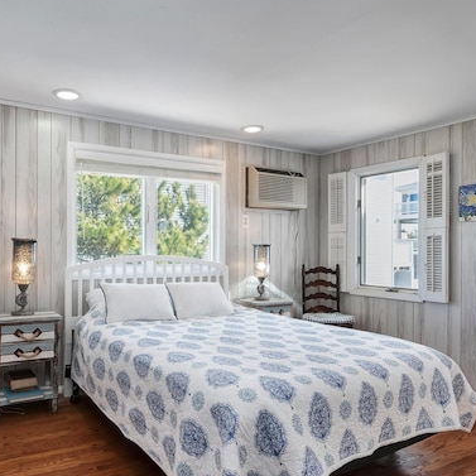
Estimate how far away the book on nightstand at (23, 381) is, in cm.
322.9
